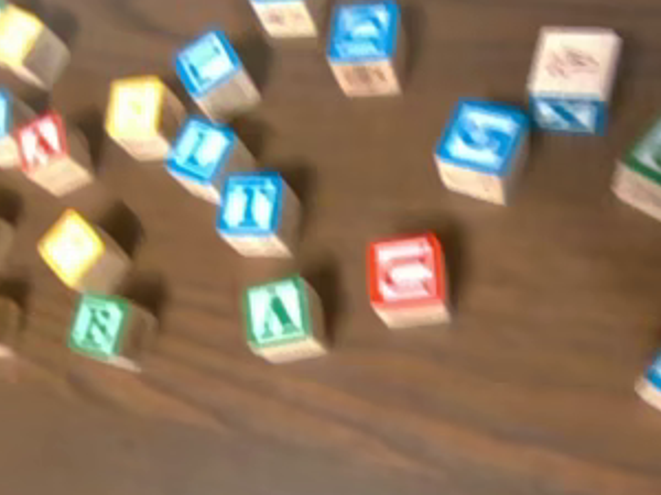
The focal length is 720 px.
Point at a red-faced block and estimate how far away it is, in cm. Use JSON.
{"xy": [406, 258], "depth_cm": 30.8}
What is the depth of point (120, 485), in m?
0.373
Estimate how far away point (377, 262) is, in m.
0.313
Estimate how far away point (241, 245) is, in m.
0.354
